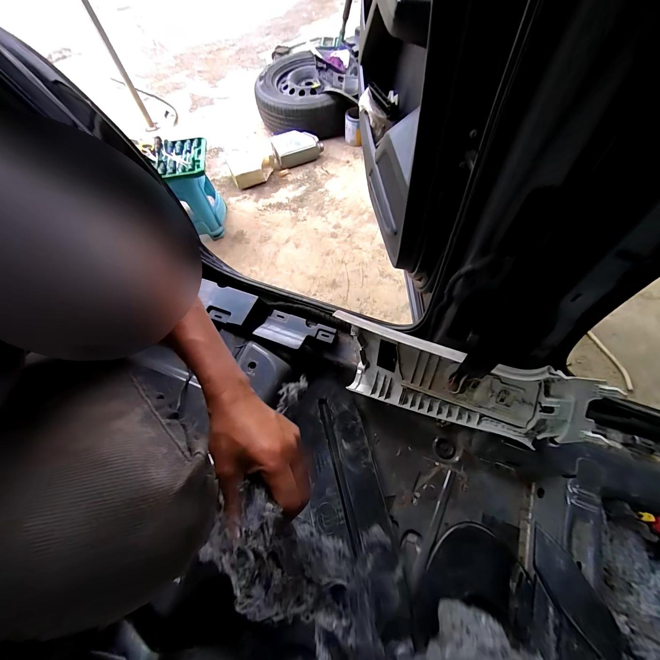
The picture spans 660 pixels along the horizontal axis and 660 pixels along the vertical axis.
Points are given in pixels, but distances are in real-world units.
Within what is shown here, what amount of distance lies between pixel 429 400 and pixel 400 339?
183 mm

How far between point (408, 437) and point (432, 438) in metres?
0.059

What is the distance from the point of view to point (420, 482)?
2.171ft

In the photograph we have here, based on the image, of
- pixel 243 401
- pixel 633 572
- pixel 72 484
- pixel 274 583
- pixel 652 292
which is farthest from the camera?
pixel 652 292

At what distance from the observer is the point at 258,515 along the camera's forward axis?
23.8 cm

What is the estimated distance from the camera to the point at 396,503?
64.6 centimetres

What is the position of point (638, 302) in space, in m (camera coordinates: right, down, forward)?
(1.277, -0.114, 1.165)

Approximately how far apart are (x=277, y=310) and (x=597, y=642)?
883 mm

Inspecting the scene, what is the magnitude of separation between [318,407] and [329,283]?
0.821 meters

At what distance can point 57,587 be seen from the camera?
14.3cm

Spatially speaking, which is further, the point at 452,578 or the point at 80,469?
the point at 452,578

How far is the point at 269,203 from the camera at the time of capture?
164.2cm

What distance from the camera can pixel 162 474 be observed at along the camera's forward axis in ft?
0.565

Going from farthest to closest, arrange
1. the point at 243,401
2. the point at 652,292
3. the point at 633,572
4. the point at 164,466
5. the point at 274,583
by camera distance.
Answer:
the point at 652,292
the point at 633,572
the point at 243,401
the point at 274,583
the point at 164,466

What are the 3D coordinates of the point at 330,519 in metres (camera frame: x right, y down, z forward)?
(0.001, 0.410, 0.609)

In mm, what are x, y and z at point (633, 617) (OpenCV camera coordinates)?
(546, 516, 506)

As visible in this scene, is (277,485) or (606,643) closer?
(277,485)

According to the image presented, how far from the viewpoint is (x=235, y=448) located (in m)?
0.263

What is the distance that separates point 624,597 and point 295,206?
5.922 ft

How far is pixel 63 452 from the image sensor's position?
165 millimetres

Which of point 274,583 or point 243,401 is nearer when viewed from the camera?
point 274,583

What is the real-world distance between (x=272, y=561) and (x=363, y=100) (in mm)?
948

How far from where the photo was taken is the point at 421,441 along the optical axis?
0.705 meters
